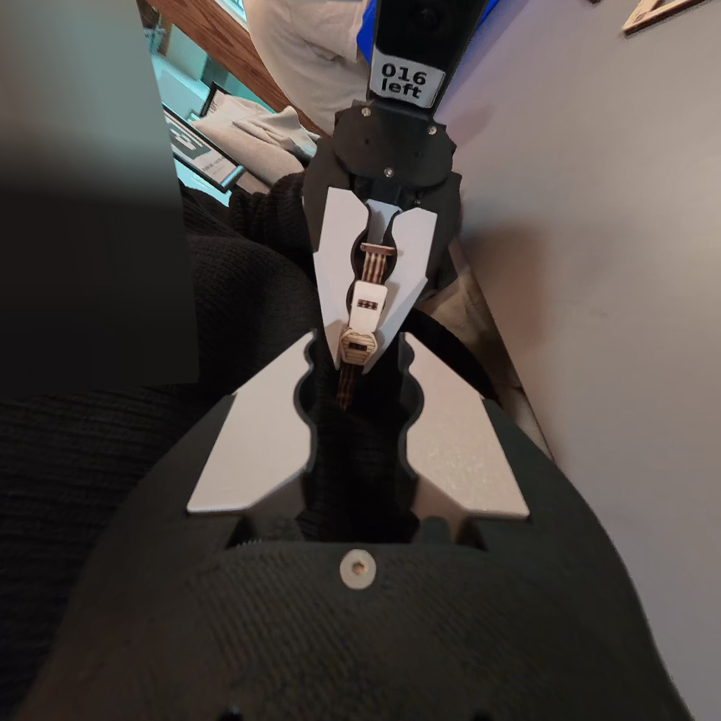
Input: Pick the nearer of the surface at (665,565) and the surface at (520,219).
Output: The surface at (665,565)
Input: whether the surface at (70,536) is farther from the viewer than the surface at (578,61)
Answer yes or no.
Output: No
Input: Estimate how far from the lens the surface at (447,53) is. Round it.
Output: 14 cm
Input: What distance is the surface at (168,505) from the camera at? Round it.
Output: 6 cm
